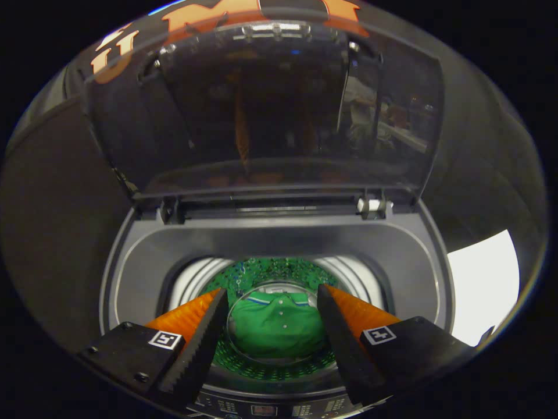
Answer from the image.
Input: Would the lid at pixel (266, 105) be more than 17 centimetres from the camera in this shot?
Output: Nope
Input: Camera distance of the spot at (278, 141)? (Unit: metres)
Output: 0.157 metres
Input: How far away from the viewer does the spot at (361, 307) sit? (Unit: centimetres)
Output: 10.2 centimetres
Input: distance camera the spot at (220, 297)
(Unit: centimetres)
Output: 12.5 centimetres
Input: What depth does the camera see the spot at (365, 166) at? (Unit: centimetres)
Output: 17.4 centimetres
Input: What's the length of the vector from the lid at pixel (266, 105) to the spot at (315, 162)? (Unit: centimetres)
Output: 7.5 centimetres
